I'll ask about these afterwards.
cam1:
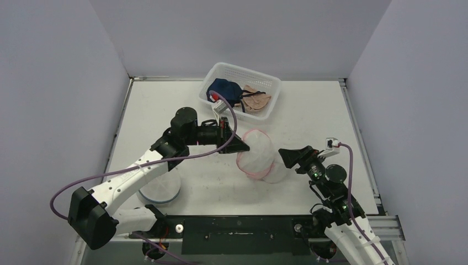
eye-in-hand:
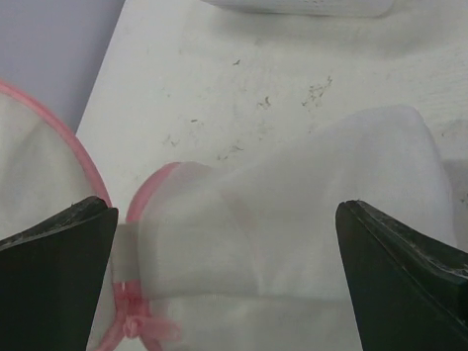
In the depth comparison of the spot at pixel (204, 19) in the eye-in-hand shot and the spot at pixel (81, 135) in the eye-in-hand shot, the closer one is the spot at pixel (204, 19) in the eye-in-hand shot.
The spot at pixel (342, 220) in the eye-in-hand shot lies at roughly 6 inches from the camera.
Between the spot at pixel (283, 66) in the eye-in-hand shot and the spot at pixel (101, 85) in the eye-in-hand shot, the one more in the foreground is the spot at pixel (283, 66) in the eye-in-hand shot.
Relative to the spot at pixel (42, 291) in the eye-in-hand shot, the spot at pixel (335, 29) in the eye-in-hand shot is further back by 13 inches.
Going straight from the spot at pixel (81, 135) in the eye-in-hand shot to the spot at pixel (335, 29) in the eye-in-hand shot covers 22 inches.
